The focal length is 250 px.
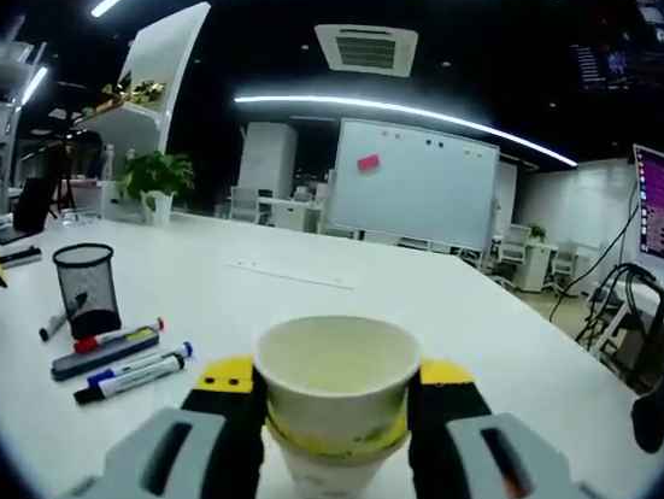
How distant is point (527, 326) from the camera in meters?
0.38

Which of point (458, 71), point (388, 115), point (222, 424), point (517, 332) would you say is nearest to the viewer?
point (222, 424)

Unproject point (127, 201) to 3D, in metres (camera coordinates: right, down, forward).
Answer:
(-0.914, -0.197, 0.843)

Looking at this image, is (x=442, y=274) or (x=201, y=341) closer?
(x=201, y=341)

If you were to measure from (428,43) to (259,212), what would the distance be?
282.8cm

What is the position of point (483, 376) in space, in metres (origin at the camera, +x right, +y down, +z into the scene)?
(0.185, 0.160, 0.245)

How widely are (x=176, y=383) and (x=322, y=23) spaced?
8.385 feet

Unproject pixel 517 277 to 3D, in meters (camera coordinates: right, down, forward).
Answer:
(2.766, 0.461, 3.053)

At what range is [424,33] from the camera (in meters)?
1.57

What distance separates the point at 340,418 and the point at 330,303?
1.210 feet

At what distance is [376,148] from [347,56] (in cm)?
169.4

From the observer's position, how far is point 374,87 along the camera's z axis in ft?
9.73

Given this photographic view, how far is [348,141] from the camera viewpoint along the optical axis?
124.0 centimetres

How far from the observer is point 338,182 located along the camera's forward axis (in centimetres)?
129.1

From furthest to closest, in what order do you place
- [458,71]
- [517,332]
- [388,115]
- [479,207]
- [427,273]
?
[388,115]
[458,71]
[479,207]
[427,273]
[517,332]

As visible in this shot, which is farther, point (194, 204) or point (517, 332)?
point (194, 204)

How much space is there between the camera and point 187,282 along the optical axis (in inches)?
16.34

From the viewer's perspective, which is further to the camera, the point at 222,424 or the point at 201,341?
the point at 201,341

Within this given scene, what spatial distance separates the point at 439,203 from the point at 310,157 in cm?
465.8

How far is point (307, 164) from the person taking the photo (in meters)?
5.42

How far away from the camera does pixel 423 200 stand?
3.993 feet

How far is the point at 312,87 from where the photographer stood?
320.0 centimetres

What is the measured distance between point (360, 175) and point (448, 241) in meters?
0.57
